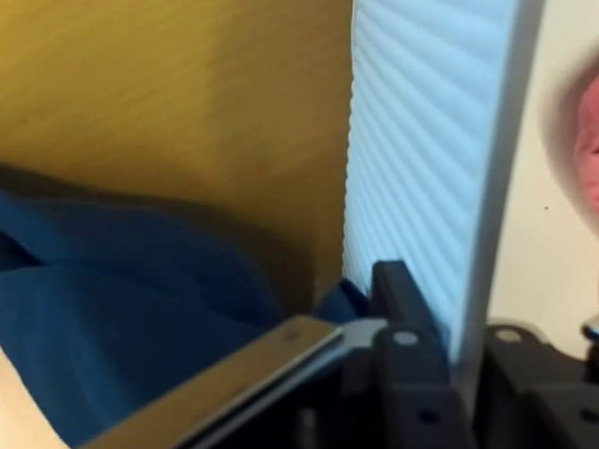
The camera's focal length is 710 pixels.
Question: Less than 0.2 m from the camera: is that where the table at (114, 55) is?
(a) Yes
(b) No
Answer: b

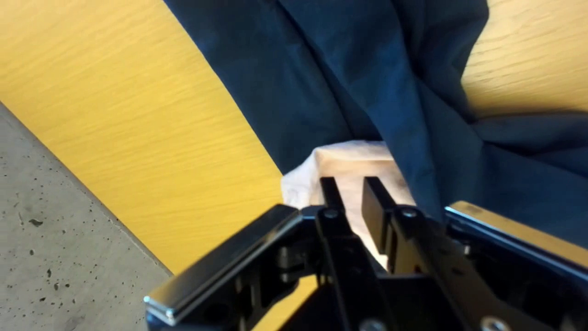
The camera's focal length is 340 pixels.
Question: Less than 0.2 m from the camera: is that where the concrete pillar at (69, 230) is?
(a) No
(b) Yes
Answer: a

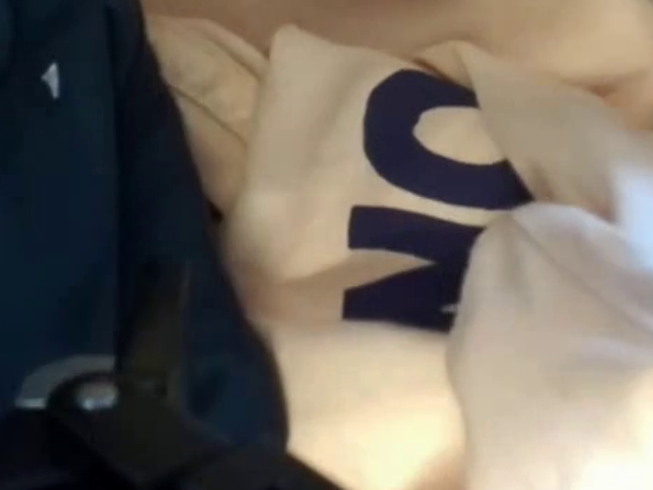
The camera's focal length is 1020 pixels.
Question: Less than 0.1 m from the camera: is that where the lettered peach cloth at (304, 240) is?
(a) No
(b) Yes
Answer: a

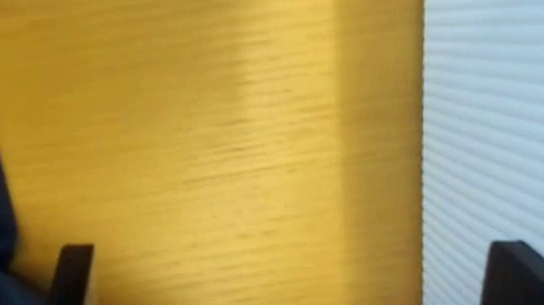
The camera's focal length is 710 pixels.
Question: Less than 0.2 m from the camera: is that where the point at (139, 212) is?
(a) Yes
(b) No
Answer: b

